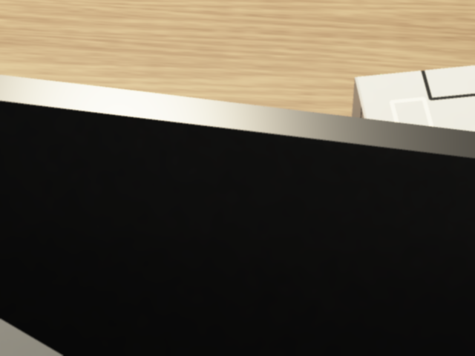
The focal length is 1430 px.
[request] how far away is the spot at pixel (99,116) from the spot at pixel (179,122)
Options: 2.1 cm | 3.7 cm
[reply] 2.1 cm
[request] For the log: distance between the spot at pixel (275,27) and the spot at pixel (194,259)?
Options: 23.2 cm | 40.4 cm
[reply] 23.2 cm
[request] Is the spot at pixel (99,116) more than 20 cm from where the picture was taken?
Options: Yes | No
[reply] Yes
